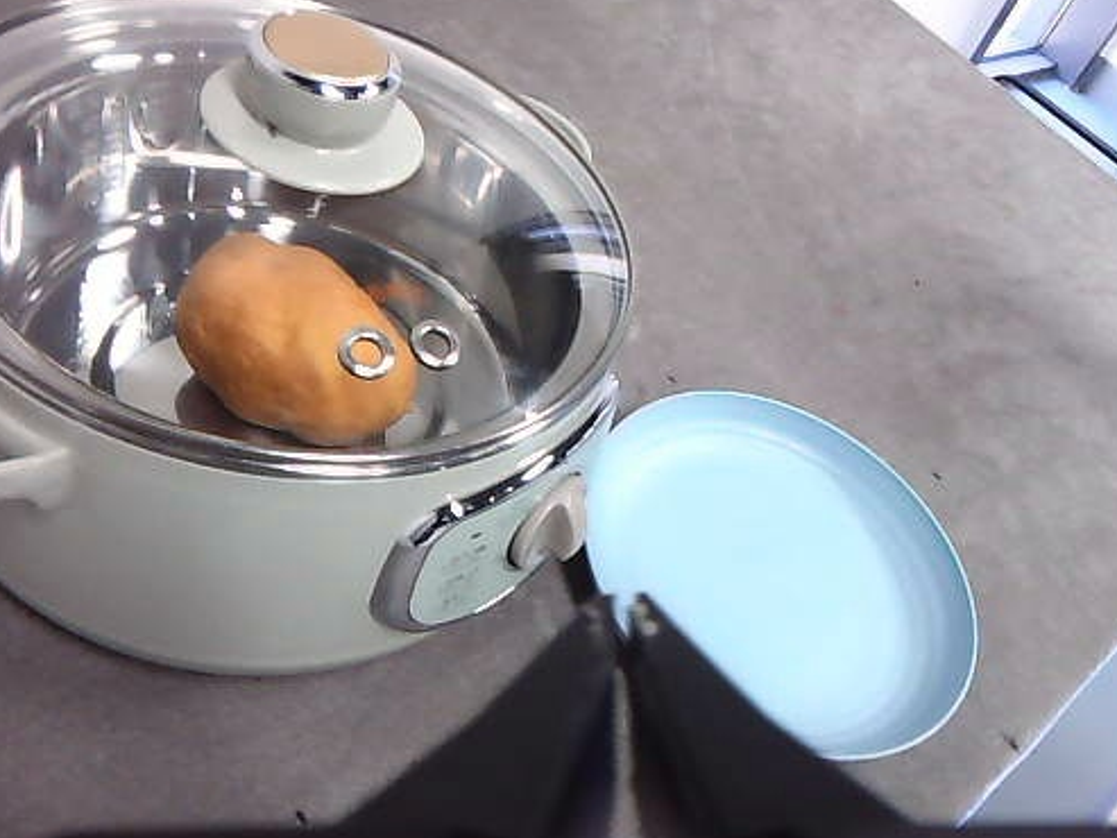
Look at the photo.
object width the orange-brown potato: 9 cm
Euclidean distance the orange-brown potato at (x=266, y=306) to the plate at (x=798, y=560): 28 cm
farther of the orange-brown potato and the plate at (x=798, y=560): the plate
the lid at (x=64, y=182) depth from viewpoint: 37 cm
